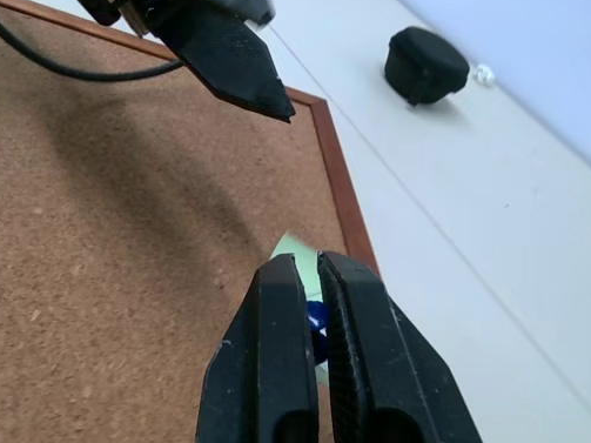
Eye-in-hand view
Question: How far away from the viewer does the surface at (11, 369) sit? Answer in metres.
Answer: Roughly 0.15 metres from the viewpoint.

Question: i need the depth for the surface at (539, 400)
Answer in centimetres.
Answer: Its depth is about 27 centimetres.

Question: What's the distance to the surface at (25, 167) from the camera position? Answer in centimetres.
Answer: It's about 21 centimetres away.

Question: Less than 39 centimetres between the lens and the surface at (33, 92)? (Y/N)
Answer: Y

